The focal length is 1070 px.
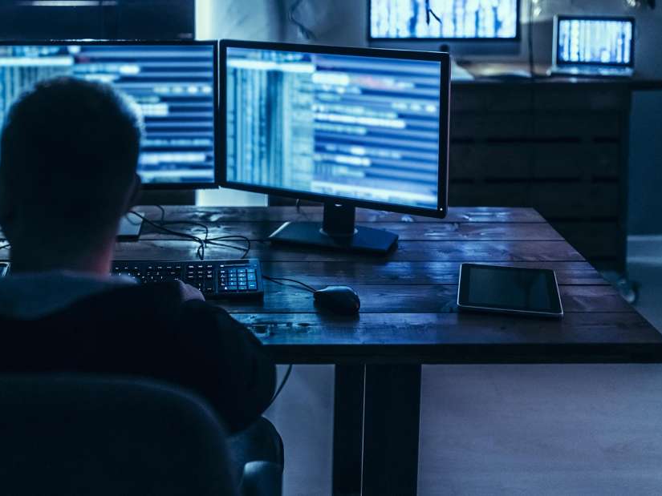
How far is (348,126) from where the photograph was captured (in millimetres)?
2181

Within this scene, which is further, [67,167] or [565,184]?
[565,184]

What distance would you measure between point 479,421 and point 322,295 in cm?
134

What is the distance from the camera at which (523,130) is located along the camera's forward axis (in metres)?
4.20

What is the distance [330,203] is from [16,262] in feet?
3.72

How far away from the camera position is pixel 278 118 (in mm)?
2249

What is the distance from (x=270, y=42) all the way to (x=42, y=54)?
490 mm

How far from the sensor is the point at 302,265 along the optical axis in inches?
81.6

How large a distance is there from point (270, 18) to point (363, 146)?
7.91 feet

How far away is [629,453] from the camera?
2.81 meters

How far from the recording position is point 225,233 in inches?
90.4

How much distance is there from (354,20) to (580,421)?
87.9 inches

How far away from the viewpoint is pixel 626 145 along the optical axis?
13.9ft

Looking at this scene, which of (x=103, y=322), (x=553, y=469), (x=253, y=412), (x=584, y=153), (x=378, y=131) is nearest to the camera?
(x=103, y=322)

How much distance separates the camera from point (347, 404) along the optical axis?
248 cm

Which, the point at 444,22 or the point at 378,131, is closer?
the point at 378,131

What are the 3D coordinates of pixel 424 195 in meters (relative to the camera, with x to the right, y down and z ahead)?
(0.19, -0.10, 2.13)

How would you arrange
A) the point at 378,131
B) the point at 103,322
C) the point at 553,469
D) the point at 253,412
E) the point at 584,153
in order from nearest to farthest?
the point at 103,322 < the point at 253,412 < the point at 378,131 < the point at 553,469 < the point at 584,153

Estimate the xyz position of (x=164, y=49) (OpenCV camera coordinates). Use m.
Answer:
(-0.35, -0.42, 2.24)

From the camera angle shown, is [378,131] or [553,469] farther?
[553,469]

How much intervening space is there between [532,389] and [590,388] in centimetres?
18

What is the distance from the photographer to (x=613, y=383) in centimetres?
331

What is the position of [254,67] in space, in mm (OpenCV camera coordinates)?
(-160, -380, 2236)
